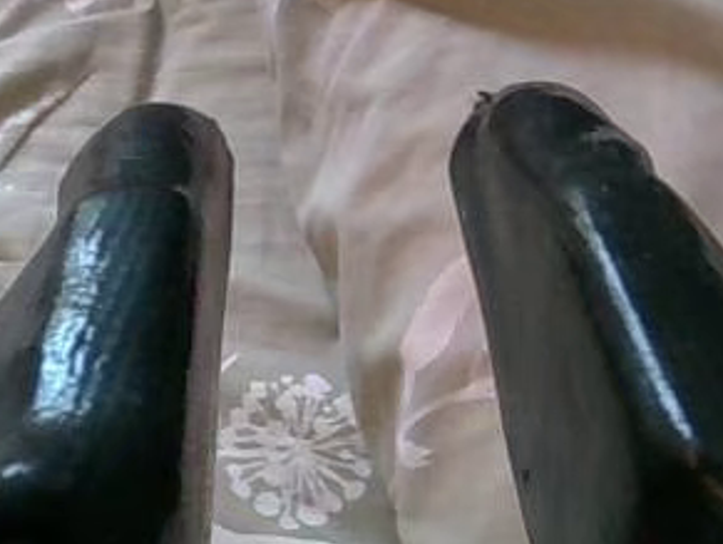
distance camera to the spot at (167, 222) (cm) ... 7.1
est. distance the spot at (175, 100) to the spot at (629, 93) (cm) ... 26.0
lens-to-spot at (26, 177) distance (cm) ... 48.6
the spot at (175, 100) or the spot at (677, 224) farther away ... spot at (175, 100)
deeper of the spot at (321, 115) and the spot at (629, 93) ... spot at (321, 115)
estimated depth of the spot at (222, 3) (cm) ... 53.8
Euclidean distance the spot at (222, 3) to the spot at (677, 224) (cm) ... 49.9
